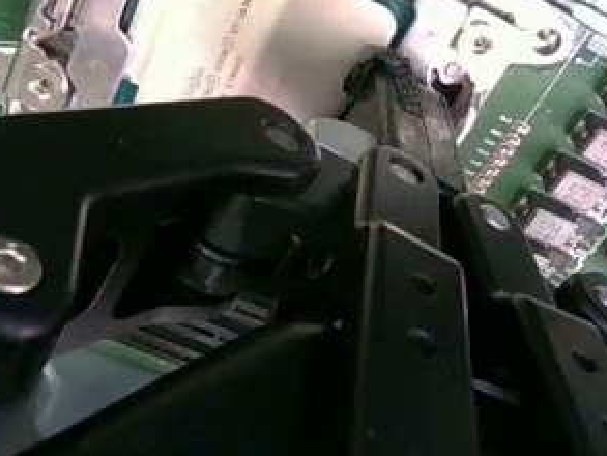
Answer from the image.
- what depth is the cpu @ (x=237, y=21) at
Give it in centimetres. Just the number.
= 15
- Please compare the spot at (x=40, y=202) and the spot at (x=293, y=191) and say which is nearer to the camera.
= spot at (x=40, y=202)
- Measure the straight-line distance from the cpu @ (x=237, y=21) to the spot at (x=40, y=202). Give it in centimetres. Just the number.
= 7
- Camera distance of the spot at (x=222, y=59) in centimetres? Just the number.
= 15
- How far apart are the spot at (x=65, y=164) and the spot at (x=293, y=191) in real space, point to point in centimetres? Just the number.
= 3
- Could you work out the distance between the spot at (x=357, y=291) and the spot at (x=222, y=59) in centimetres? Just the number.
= 7
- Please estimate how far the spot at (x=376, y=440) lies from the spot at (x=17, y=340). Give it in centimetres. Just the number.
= 3
